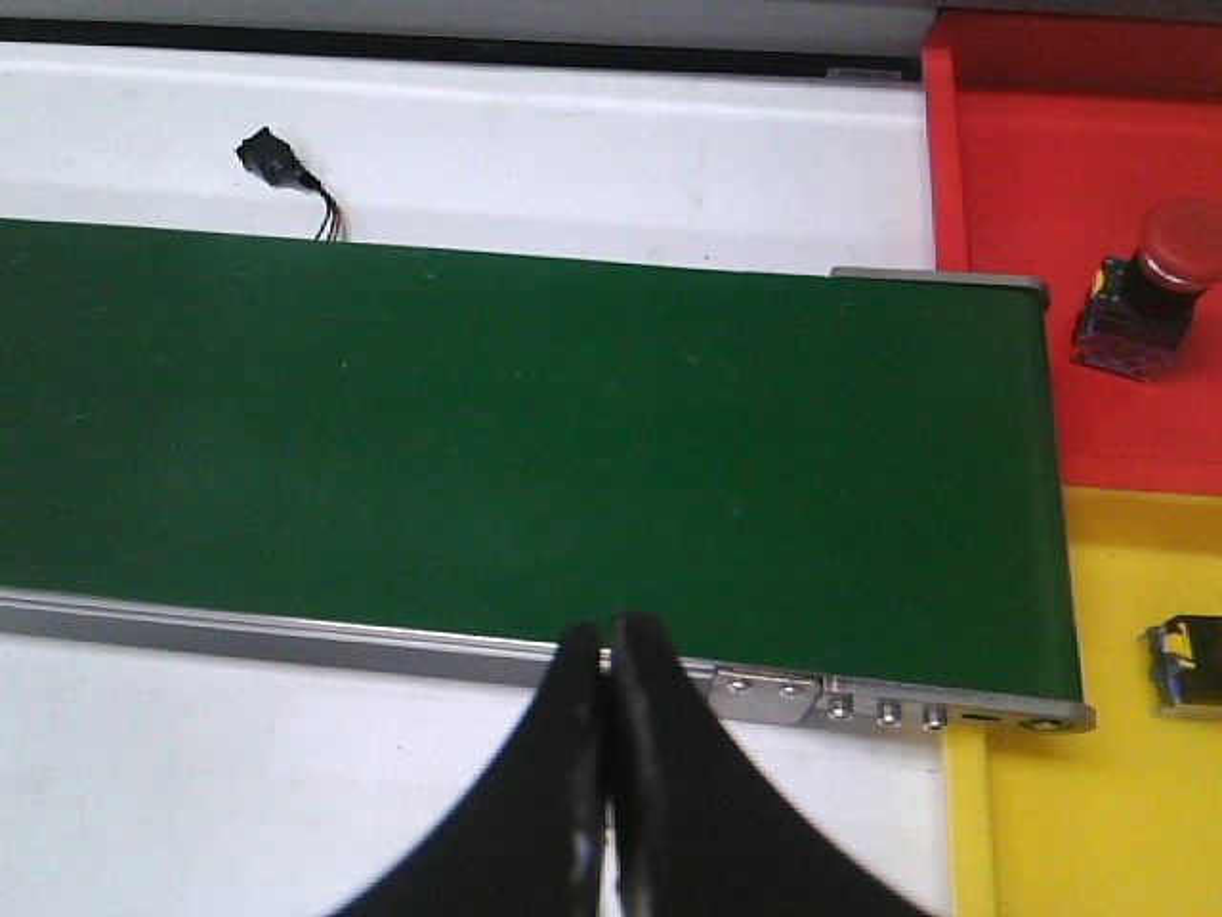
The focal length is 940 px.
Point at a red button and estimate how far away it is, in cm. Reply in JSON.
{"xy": [1180, 230], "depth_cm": 34.4}
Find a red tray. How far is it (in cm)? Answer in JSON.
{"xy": [1072, 123], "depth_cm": 46.5}
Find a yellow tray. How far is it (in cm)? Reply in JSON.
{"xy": [1096, 822], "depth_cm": 32.6}
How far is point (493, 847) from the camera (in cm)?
6.9
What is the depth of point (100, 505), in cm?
32.3
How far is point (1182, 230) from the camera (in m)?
0.344
